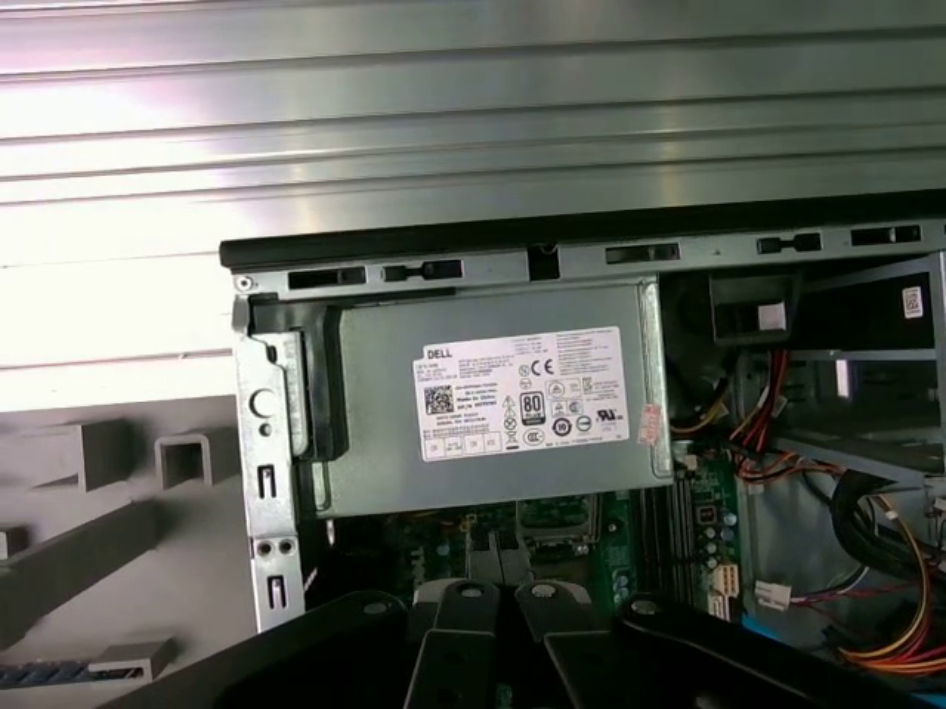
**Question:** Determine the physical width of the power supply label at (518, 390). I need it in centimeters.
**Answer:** approx. 4.3 centimeters

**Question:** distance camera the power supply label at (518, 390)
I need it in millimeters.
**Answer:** approx. 217 millimeters

